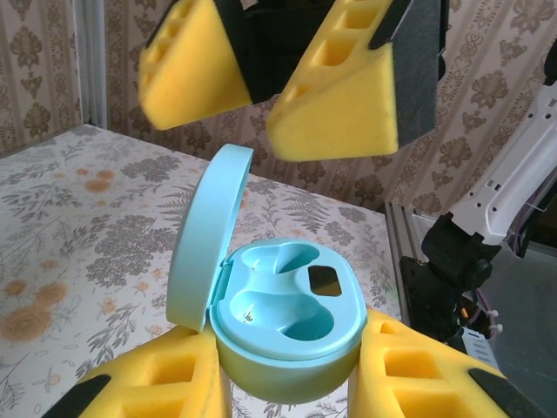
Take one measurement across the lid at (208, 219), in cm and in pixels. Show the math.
Actual span ≈ 4.6 cm
Opposite edges: (179, 324), (230, 144)
Apparent span = √((230 − 179)² + (324 − 144)²) = 187 px
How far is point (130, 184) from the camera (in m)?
0.612
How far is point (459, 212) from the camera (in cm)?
44.2
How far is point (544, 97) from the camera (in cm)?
37.2
